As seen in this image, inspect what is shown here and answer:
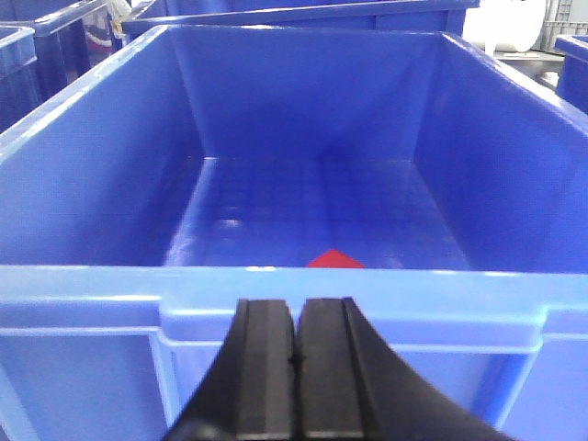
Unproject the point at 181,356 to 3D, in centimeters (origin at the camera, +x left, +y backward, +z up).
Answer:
(4.0, -16.3, -5.4)

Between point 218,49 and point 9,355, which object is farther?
point 218,49

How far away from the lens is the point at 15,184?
0.230m

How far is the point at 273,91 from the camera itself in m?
0.567

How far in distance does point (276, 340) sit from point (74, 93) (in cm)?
27.7

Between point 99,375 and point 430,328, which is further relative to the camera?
point 99,375

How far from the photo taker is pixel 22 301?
14.6cm

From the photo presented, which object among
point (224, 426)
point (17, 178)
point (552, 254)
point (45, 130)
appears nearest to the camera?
point (224, 426)

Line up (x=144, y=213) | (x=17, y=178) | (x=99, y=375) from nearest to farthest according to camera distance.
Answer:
(x=99, y=375), (x=17, y=178), (x=144, y=213)

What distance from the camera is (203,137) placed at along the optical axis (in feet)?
1.949

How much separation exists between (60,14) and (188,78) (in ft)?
0.596

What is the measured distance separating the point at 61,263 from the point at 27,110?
0.974 ft

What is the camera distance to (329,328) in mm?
97

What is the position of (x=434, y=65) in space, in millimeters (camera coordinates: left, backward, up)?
(-169, -551, 168)

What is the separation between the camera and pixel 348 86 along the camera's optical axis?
565 mm

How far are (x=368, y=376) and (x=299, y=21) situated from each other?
1.886 ft

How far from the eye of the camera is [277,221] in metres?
0.478

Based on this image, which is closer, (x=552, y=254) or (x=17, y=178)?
(x=17, y=178)

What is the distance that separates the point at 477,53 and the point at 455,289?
14.26 inches

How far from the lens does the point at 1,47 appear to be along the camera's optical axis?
1.424 ft

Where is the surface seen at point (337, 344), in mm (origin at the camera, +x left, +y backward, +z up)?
(-9, -91, -28)

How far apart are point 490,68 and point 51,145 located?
0.352 meters

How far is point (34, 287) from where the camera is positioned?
0.150m
